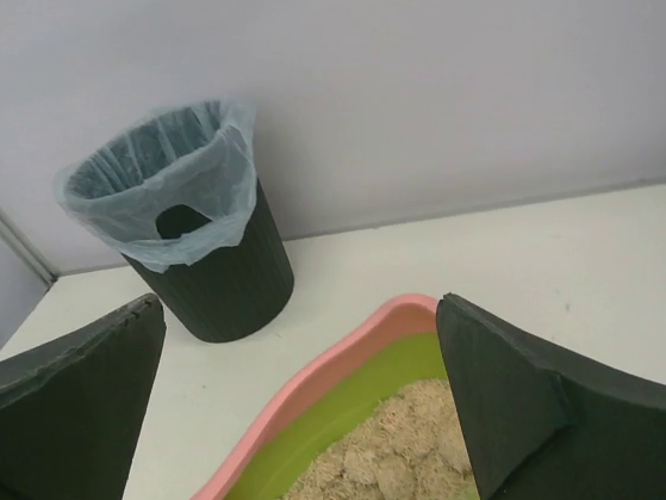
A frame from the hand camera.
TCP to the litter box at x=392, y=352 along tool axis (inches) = 5.2
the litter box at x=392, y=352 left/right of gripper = right
